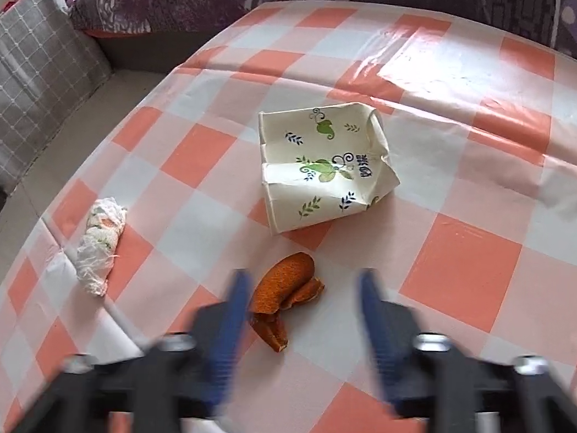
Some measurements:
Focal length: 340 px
### Width of the crushed white paper cup at (326, 168) please. [centimetres]
about 7.5 cm

### What's the range from the camera to the crushed white paper cup at (326, 168)? [centimetres]
about 20.2 cm

